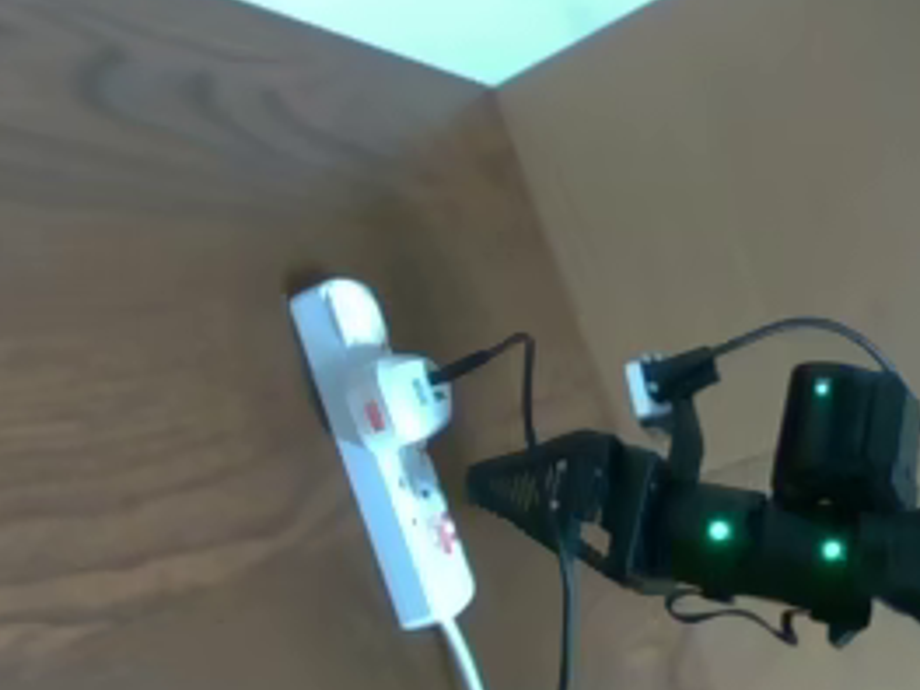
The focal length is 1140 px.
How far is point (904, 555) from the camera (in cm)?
52.2
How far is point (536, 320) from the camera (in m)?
0.980
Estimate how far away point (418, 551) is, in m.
0.644
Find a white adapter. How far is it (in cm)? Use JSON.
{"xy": [383, 401], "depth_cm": 63.1}
